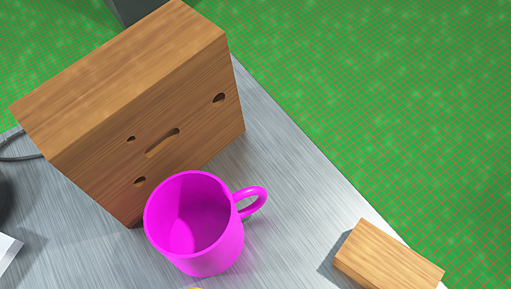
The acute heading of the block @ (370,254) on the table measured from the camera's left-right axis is 39°.
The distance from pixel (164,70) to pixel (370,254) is 10.6 inches.
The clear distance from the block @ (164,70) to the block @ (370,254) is 7.4 inches.
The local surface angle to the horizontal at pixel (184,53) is 0°.
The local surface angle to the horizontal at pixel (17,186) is 0°.
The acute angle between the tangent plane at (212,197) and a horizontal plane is 90°.
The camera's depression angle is 59°.
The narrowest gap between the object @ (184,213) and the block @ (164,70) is 1.1 inches.
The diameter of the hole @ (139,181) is 0.6 inches.
